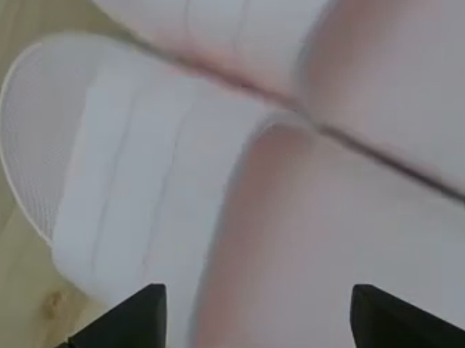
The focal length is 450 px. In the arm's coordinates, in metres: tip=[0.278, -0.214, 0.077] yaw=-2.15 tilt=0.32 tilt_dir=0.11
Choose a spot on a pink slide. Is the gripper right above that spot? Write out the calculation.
Pink slide: at (337, 221)
Where the gripper would land: (288, 255)
Gap right in the picture ≈ 0.020 m
Gap up in the picture ≈ 0.015 m
Picture right, in the arm's axes = (cos(yaw), sin(yaw)) = (cos(-2.15), sin(-2.15)) = (-0.547, -0.837)
Picture up, in the arm's axes = (-sin(yaw), cos(yaw)) = (0.837, -0.547)
Move = gap right × picture right + gap up × picture up = 0.020 × (-0.547, -0.837) + 0.015 × (0.837, -0.547) = (0.002, -0.025) m
New position = tip + move = (0.278, -0.214) + (0.002, -0.025) = (0.280, -0.239) m
Length of the move = √(0.002² + (-0.025)²) = 0.025 m
Lined up (within 0.02 m)? 0.025 ≥ 0.02, so no
